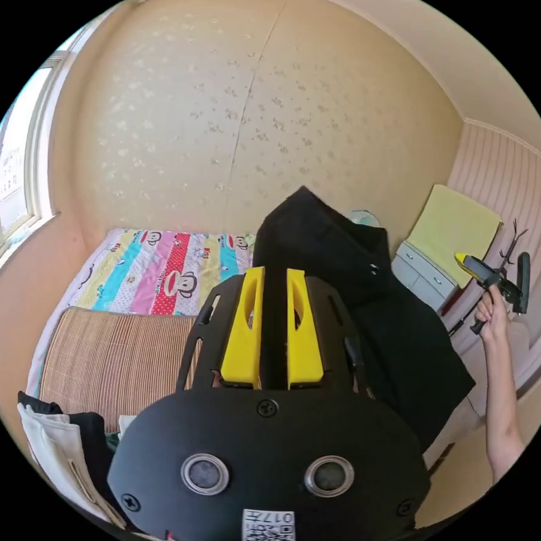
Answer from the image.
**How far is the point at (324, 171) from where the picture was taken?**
~1.4 m

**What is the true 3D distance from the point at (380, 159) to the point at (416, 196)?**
~0.9 m

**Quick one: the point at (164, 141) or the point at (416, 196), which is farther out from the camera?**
The point at (416, 196)

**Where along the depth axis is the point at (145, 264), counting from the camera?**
~0.9 m

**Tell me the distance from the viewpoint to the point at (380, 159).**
~1.4 m

